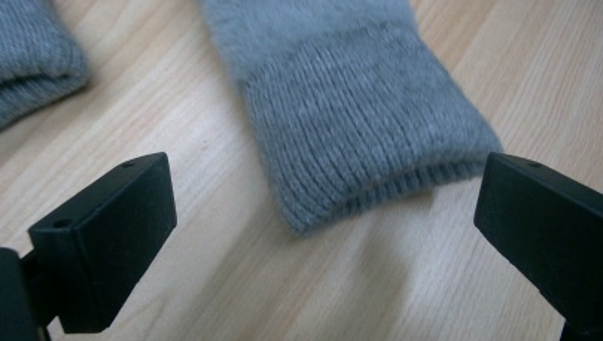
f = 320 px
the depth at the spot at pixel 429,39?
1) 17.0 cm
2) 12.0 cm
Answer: 1
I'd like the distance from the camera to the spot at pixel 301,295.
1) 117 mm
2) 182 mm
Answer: 1
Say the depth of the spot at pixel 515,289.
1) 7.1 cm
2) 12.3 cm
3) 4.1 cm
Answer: 2
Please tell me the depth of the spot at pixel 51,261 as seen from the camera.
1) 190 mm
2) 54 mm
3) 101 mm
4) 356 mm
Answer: 2
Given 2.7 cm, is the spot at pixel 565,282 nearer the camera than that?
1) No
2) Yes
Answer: 1
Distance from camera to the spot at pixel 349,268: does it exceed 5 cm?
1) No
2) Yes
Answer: 2
